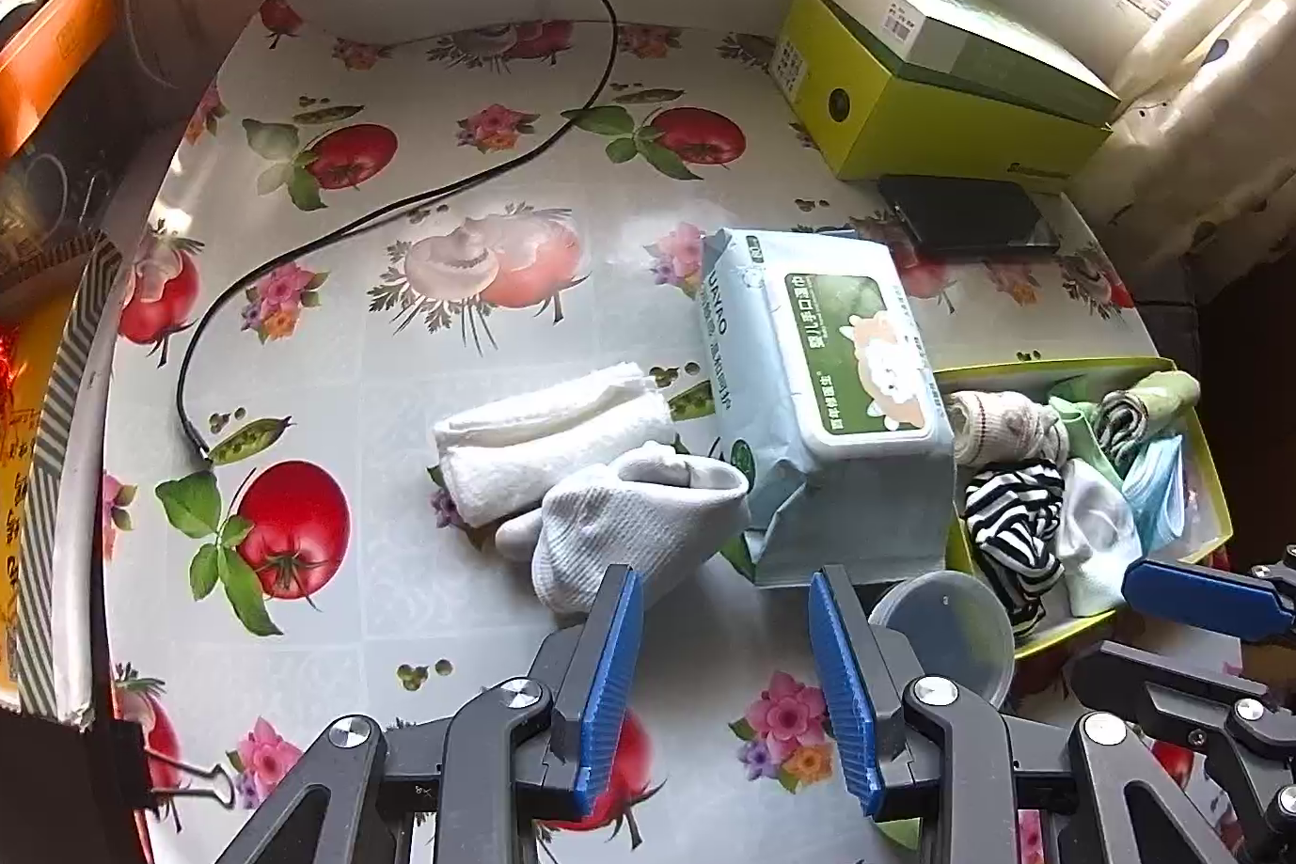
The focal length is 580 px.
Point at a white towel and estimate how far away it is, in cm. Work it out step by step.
Location: (507, 451)
Edges: (444, 479), (663, 398)
Apparent size = √((663 − 444)² + (479 − 398)²) = 233 px
Real size ≈ 10.4 cm
Depth = focal length × real size ÷ apparent size = 580 × 10.4 ÷ 233 = 25.9 cm
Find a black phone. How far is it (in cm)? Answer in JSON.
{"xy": [956, 218], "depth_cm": 38.7}
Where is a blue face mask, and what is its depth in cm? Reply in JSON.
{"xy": [1155, 480], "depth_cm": 27.5}
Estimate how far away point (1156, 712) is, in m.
0.092
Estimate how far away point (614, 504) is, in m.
0.212
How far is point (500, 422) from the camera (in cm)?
23.7
